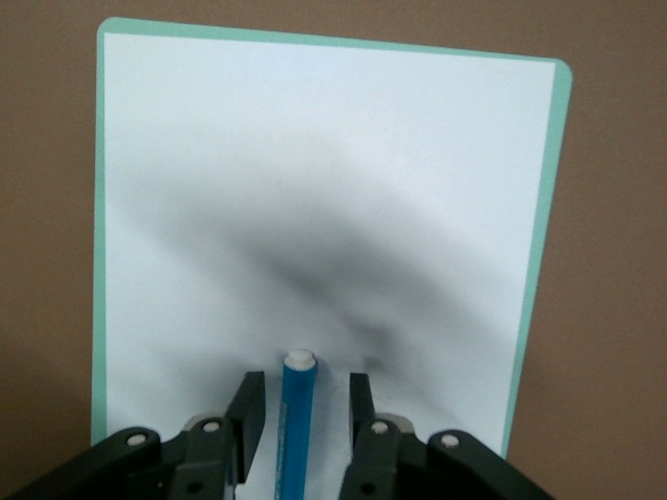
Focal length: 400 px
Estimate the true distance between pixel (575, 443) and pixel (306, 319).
0.155 metres.

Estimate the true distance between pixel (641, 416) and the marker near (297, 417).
0.177 metres.

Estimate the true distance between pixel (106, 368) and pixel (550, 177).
0.244 metres.

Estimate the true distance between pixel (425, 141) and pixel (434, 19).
0.055 metres.

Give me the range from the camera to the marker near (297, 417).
0.197 metres.

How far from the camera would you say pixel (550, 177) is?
0.191 metres.

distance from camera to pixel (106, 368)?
0.211 metres.

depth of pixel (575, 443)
0.209 metres.

